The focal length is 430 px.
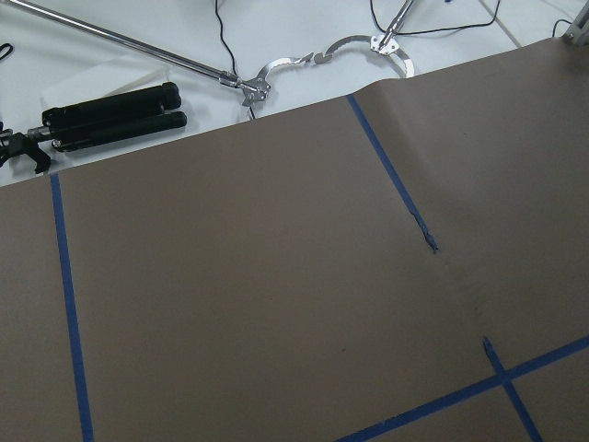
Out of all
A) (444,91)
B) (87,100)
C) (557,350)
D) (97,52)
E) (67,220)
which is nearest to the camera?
(557,350)

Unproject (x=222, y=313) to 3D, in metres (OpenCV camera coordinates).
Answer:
(-0.078, 0.096, 0.459)

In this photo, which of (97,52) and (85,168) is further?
(97,52)

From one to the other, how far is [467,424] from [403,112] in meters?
0.39

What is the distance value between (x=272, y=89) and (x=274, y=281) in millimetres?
386

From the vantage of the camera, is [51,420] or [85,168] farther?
[85,168]

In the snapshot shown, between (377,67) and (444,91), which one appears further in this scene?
(377,67)

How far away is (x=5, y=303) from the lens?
0.46 metres

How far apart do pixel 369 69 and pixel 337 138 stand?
0.26 metres

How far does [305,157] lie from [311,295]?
18.3 centimetres

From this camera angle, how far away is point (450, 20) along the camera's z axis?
80.7 cm

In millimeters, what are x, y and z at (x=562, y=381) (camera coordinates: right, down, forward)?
(273, 161, 434)

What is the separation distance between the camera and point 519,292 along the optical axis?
47.5 cm

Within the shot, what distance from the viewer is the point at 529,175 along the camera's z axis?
1.782 feet

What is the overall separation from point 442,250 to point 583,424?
0.22 metres

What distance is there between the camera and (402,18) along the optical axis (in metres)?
0.78

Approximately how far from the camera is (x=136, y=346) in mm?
442

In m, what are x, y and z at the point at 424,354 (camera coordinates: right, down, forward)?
(0.134, 0.135, 0.444)

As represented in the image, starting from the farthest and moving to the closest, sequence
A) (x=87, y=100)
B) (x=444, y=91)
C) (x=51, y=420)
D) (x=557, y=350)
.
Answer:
(x=87, y=100) > (x=444, y=91) > (x=557, y=350) > (x=51, y=420)

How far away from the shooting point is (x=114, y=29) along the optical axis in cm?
79.6

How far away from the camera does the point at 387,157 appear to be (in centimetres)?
55.1

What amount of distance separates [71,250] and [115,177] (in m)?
0.10

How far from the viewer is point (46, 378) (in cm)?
42.6
